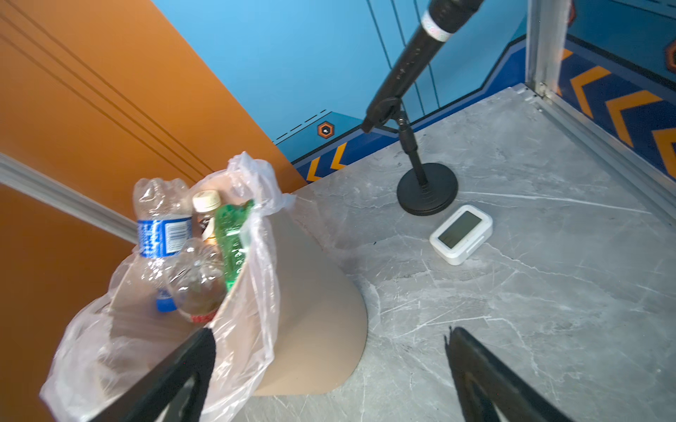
Along the camera's viewing axis, the spot at x=92, y=92 is 51 centimeters out.
Comparing the white cap at x=206, y=200 with the screen at x=460, y=234, the nearer to the camera is the white cap.
The camera is separated from the spot at x=465, y=292 by 35 centimeters.
The spot at x=263, y=270 appears at a camera distance of 19 centimeters.
